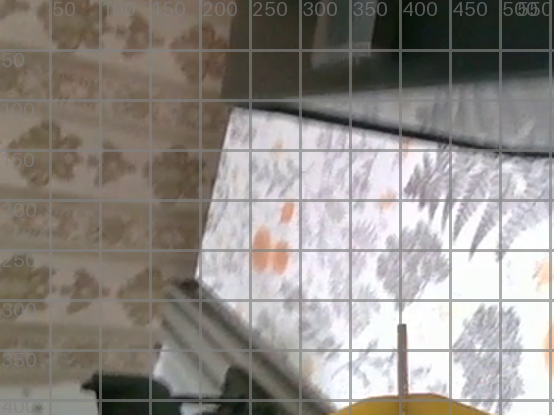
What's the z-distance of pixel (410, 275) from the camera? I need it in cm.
About 44.7 centimetres.
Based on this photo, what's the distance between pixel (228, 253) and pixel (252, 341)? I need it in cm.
About 10.5 centimetres.
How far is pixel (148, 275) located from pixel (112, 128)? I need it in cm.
About 17.2 centimetres.
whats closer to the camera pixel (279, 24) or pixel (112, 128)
Pixel (279, 24).
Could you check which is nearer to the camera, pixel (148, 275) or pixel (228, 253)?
Pixel (228, 253).
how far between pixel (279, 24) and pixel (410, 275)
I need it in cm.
About 24.8 centimetres.
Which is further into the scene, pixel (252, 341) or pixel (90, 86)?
Pixel (90, 86).
